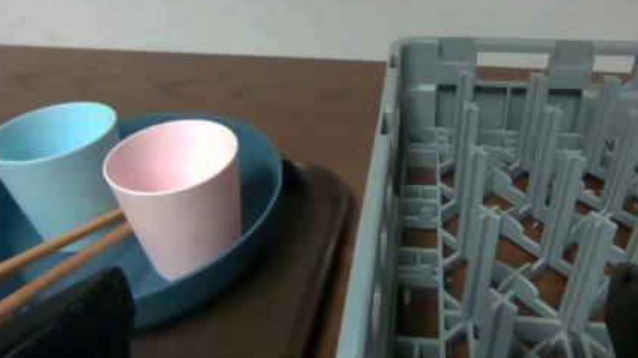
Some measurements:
Q: Of the two sideways gaps around the light blue cup at (53, 190), is the gap to the left border the larger one? Return JSON.
A: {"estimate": "no"}
Q: Suppose a robot must pull the pinkish-white cup at (170, 169), not push it, so it ends up further off-centre in the image. Which side of the pinkish-white cup at (170, 169) should the gripper hold, left or right? Return JSON.
A: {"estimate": "left"}
Q: Suppose the pinkish-white cup at (170, 169) gets nudged to the right in the picture; would it end up more centred? Return JSON.
A: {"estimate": "yes"}
Q: If the image were flipped top to bottom before planning, on which side, left or right, would the light blue cup at (53, 190) appear? Return JSON.
A: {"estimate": "left"}
